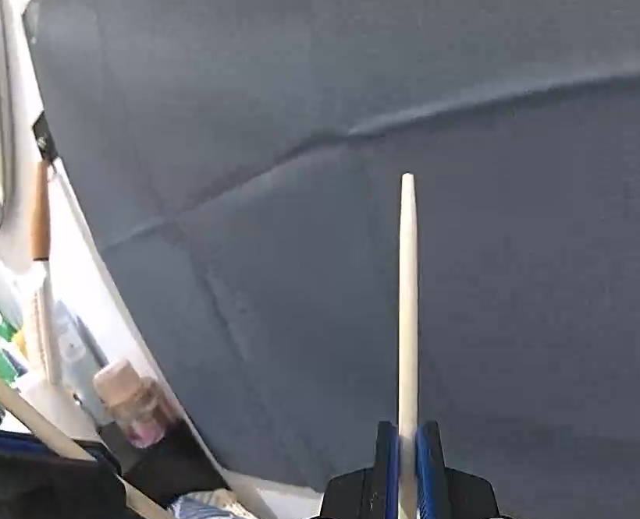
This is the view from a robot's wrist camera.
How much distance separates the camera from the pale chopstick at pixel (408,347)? 12.6 centimeters.
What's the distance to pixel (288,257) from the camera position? 31.7 centimeters.
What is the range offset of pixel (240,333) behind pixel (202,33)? 11.0 centimeters.
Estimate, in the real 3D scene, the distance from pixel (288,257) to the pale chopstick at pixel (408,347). 19.8 centimeters.
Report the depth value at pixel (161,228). 39.8 centimeters.
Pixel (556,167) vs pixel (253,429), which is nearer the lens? Pixel (556,167).
